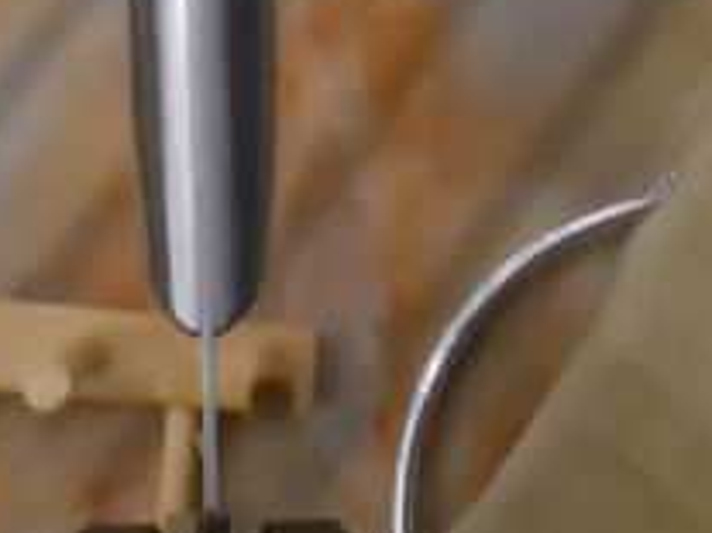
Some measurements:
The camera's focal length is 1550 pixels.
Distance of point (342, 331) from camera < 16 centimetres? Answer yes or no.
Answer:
No
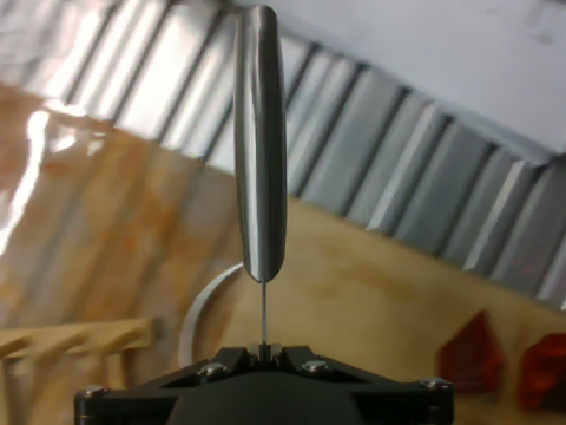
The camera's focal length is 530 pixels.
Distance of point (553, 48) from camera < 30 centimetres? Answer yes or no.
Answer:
No
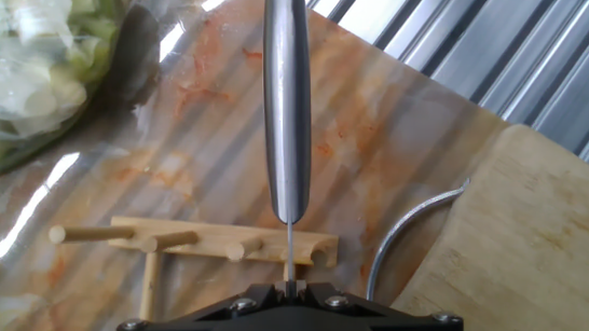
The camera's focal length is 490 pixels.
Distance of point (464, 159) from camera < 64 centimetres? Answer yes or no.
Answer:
Yes
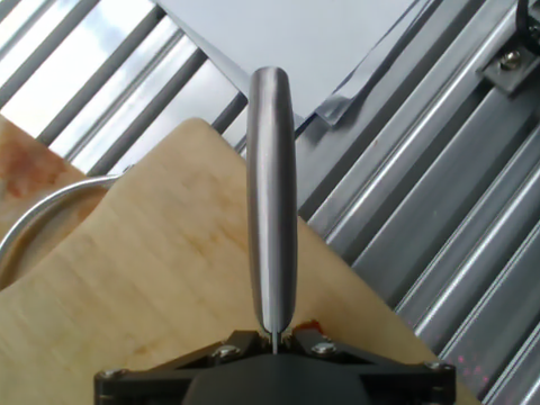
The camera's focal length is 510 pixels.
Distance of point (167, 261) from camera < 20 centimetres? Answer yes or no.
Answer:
No
